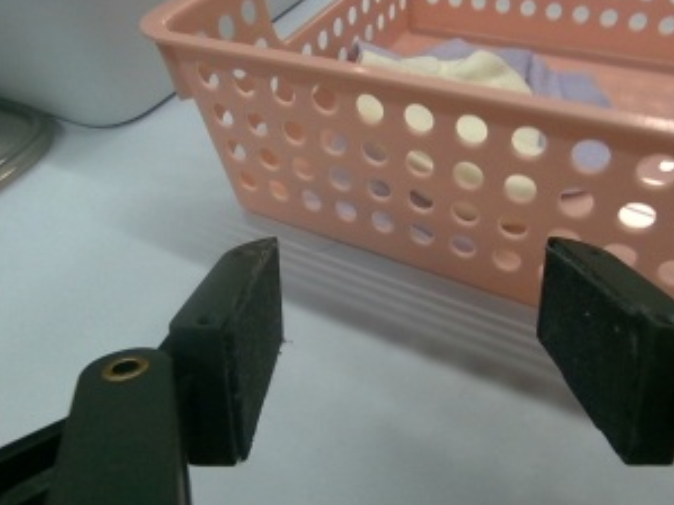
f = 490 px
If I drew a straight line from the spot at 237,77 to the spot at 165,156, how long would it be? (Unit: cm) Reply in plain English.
Approximately 11.2 cm.
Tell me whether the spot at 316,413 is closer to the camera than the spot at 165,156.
yes
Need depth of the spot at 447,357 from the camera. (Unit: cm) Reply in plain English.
The depth is 15.9 cm.
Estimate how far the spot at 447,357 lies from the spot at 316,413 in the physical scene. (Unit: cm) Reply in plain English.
approx 4.6 cm
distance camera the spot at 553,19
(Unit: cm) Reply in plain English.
About 27.2 cm.
